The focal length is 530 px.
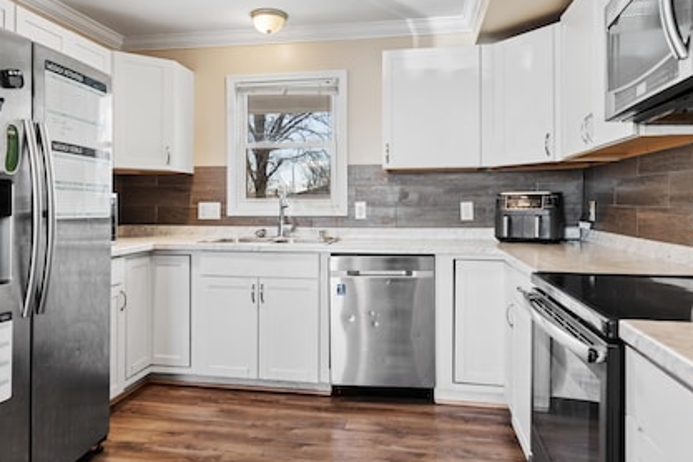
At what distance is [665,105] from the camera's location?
152 centimetres

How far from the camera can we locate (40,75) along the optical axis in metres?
1.92

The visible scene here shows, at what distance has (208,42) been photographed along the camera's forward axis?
3.82 metres

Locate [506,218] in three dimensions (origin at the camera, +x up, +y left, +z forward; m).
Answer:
(0.08, -0.96, 3.29)

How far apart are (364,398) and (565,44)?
7.27ft

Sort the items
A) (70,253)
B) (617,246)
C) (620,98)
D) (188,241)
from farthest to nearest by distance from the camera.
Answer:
1. (188,241)
2. (617,246)
3. (70,253)
4. (620,98)

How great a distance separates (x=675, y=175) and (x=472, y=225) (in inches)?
59.4

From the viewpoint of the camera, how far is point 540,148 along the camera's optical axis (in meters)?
2.92

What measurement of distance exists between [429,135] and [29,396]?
8.32ft

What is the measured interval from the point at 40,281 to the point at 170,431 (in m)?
1.16

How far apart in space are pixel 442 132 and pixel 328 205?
3.13 ft

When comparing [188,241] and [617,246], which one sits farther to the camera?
[188,241]

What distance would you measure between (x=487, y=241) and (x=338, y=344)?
1158 millimetres

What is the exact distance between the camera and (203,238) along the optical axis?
3.82m

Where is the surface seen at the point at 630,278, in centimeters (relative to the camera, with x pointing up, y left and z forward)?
(-15, -91, 178)

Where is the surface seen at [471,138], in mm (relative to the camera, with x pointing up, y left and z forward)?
(579, -770, 3346)

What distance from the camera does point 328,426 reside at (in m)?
2.81

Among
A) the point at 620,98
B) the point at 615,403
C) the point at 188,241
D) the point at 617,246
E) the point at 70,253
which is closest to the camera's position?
the point at 615,403

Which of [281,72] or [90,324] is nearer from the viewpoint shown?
[90,324]

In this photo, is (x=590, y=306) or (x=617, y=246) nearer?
(x=590, y=306)

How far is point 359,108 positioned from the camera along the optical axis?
147 inches

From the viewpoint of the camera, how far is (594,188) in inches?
130

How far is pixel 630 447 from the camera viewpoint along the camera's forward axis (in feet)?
3.72
